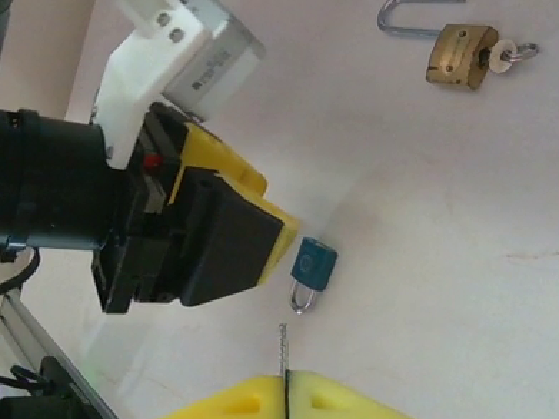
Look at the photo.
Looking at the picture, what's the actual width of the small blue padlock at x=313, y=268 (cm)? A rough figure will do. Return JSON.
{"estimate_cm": 2}

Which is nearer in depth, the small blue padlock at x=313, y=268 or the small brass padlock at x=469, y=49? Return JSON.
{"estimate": "small brass padlock"}

